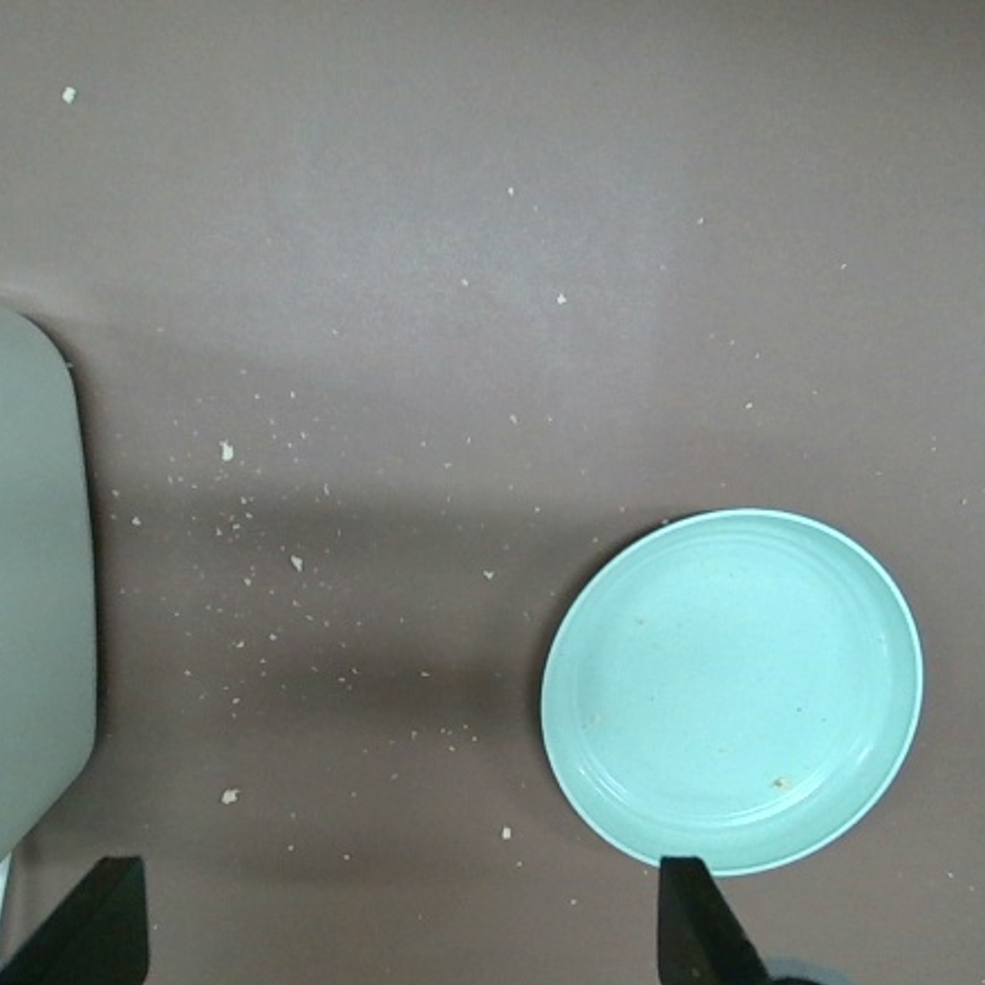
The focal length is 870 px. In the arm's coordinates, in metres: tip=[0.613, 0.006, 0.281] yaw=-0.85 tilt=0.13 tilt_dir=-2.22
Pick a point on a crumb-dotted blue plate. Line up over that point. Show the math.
Crumb-dotted blue plate: pixel (733, 683)
Where the gripper would land: (425, 548)
Error right in the picture ≈ 0.163 m
Error up in the picture ≈ -0.078 m
Picture right, in the arm's axes = (cos(yaw), sin(yaw)) = (cos(-0.85), sin(-0.85)) = (0.660, -0.751)
Picture up, in the arm's axes = (-sin(yaw), cos(yaw)) = (0.751, 0.660)
Move = error right · picture right + error up · picture up = 0.163 · (0.660, -0.751) + (-0.078) · (0.751, 0.660) = (0.049, -0.174) m
Target = tip + move = (0.613, 0.006) + (0.049, -0.174) = (0.662, -0.168) m
Distance to move = √(0.049² + (-0.174)²) = 0.181 m
Lined up already (within 0.02 m)? 0.181 ≥ 0.02, so no
